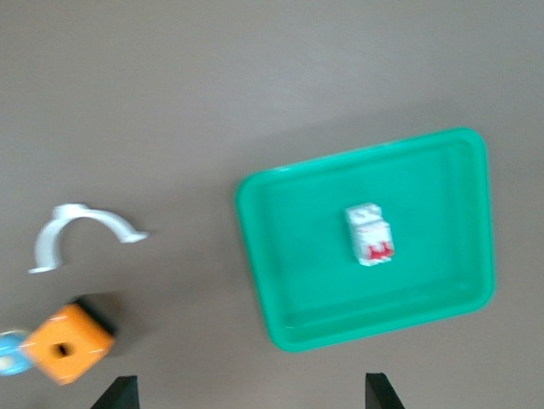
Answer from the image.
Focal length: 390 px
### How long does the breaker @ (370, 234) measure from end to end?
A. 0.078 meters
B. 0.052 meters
A. 0.078 meters

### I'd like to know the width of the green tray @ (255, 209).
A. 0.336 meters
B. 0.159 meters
A. 0.336 meters

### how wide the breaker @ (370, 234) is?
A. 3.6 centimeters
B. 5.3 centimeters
B. 5.3 centimeters

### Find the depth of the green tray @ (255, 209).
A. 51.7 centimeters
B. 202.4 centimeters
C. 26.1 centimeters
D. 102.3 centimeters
A. 51.7 centimeters

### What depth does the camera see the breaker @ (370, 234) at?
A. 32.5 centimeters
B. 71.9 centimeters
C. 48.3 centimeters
C. 48.3 centimeters

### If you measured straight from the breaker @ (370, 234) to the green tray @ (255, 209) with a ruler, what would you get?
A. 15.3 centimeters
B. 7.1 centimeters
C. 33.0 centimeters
A. 15.3 centimeters

